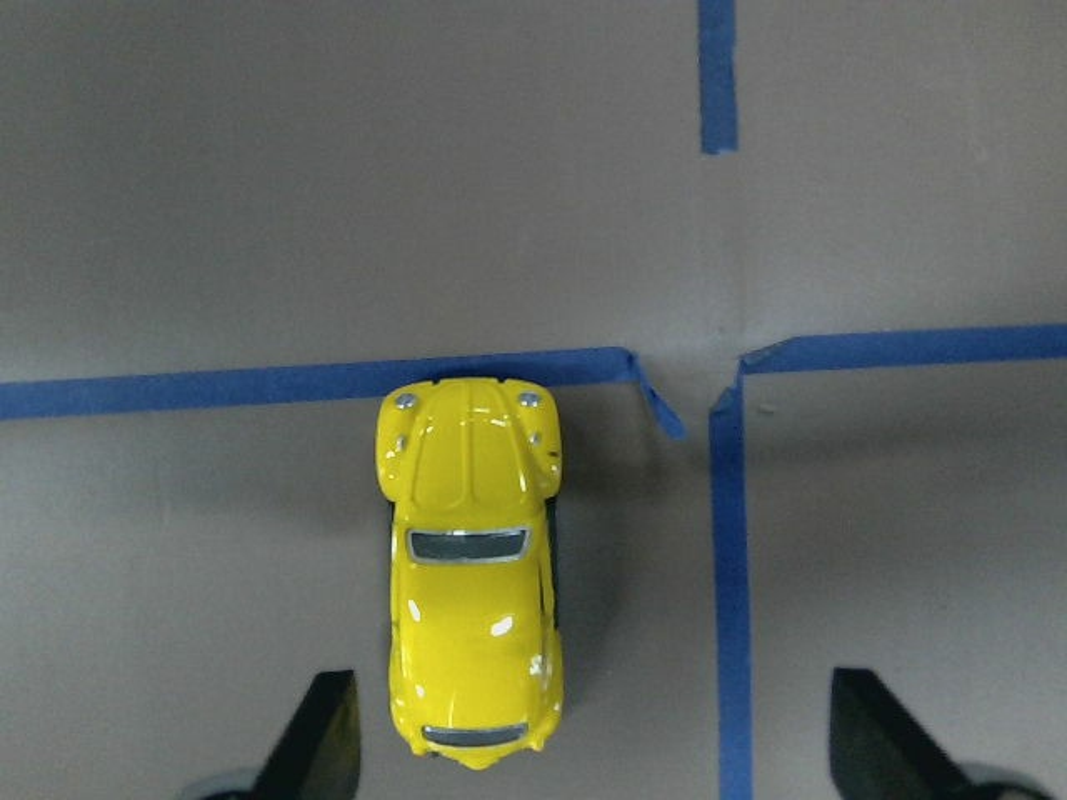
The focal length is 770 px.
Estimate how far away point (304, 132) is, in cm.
20.8
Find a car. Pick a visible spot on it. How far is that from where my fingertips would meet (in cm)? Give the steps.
Where the fingertips would meet: at (597, 680), depth ≈ 16.0 cm
Car: at (469, 449), depth ≈ 19.7 cm
Forward = object depth - fingertip depth = 19.7 - 16.0 = 3.7 cm
Right of the fingertips ≈ -3.0 cm
Down from the fingertips ≈ -4.6 cm
Straight-line distance = √(forward² + right² + down²) = √(3.7² + (-3.0)² + (-4.6)²) = 6.6 cm
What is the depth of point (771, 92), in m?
0.21
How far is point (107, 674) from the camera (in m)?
0.22
